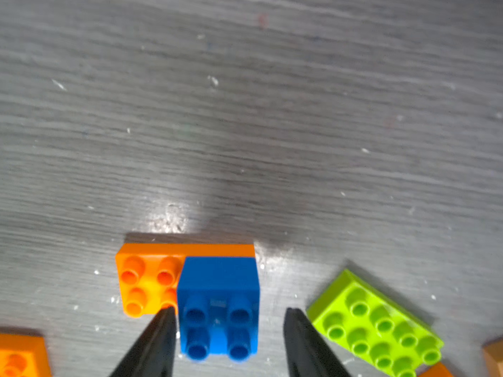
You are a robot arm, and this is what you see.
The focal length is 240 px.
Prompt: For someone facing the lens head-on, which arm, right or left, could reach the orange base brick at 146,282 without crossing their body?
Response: Right

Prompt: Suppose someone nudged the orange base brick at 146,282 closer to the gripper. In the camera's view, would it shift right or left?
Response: Right

